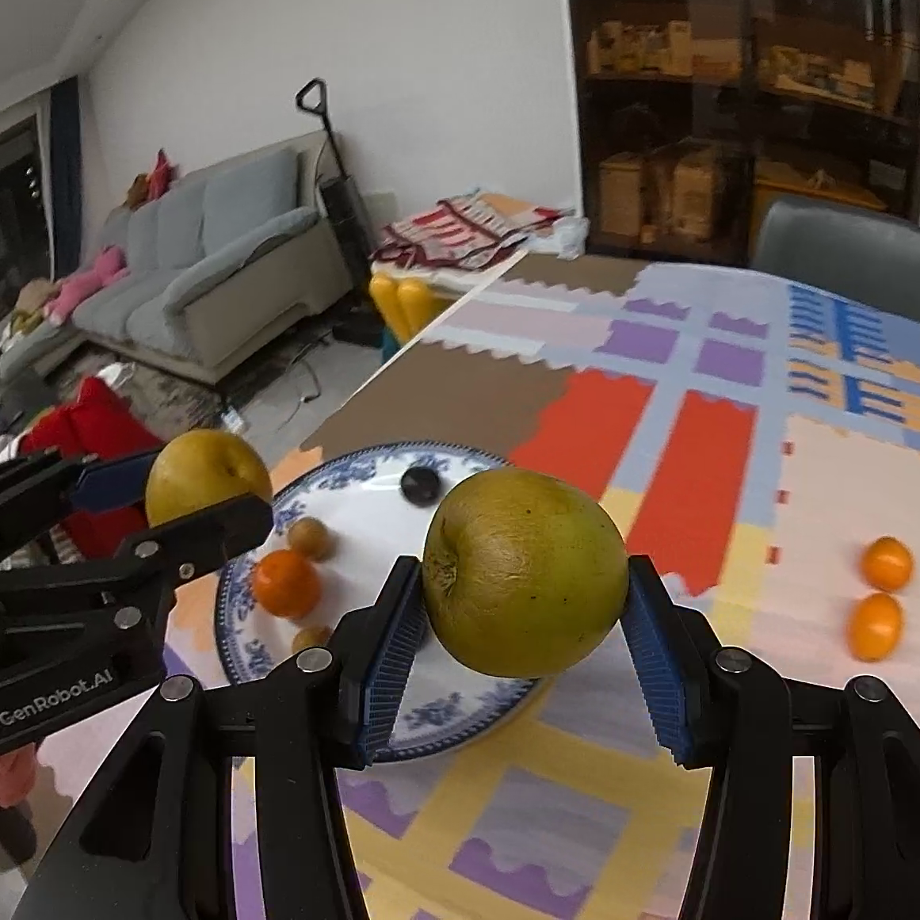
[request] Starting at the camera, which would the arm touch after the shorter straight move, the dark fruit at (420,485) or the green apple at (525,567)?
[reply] the green apple
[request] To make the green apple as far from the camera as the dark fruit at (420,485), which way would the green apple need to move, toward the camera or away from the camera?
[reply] away from the camera
